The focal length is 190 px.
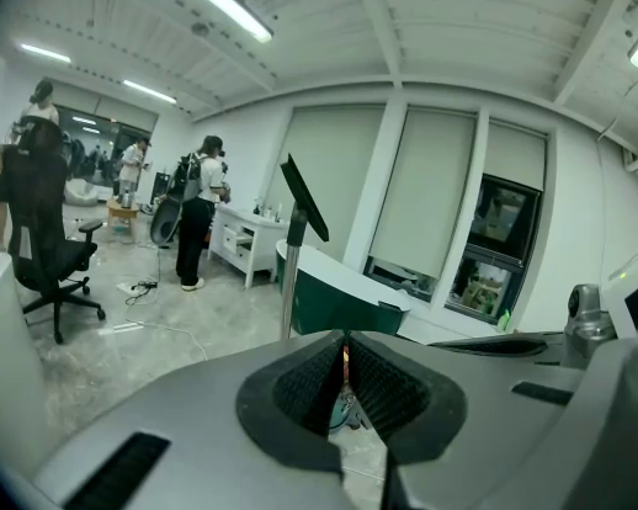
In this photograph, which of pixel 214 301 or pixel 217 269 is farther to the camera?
pixel 217 269

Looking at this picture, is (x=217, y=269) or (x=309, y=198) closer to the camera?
(x=309, y=198)

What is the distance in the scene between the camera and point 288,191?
2.569 meters

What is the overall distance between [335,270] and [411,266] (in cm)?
80.5

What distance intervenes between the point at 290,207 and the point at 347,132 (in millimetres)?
1279

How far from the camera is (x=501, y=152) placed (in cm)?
120.7

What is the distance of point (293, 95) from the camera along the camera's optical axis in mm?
2356

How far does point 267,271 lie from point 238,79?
3299 millimetres

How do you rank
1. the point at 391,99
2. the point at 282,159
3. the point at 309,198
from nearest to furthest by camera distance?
the point at 309,198
the point at 391,99
the point at 282,159

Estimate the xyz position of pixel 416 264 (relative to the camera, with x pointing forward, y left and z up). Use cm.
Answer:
(176.2, -100.5, -10.8)

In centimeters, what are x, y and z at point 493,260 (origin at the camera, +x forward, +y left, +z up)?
(139.4, -172.1, -9.1)

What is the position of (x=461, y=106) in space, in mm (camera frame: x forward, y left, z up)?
(1280, -1484, 1587)

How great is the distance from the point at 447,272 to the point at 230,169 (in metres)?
3.655

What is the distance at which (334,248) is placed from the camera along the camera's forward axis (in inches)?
88.56

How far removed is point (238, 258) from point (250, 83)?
9.852 ft

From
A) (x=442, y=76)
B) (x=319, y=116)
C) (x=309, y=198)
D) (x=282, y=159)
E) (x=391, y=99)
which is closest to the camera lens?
(x=309, y=198)

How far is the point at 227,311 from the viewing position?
157.7 centimetres

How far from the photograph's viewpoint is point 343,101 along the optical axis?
6.678ft

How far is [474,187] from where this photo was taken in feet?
4.166

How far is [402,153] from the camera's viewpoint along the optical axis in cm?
175.8

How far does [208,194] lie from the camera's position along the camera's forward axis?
164.1 centimetres

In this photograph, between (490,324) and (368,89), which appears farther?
(368,89)

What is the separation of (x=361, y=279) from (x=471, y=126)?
2.043 m
